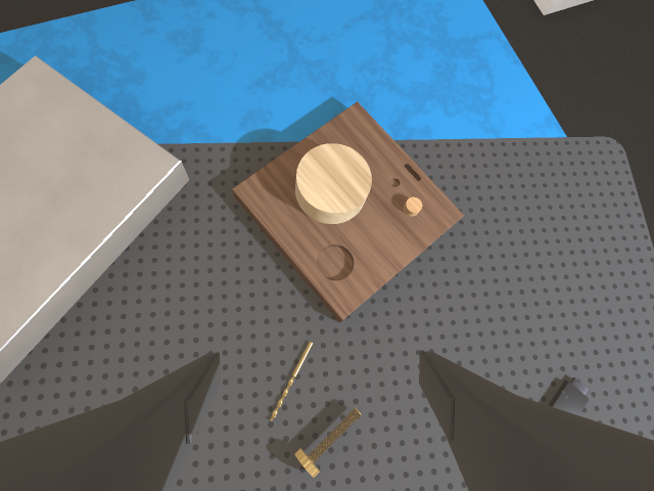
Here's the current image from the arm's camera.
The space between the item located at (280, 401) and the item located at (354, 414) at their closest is 0.026 m.
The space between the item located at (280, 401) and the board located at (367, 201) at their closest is 0.025 m.
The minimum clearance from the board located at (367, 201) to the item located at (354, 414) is 0.059 m.
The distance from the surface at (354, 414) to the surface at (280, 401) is 0.052 m.
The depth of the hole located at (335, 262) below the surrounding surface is 0.005 m.
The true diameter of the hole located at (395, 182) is 0.008 m.
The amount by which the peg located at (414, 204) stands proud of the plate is 0.008 m.
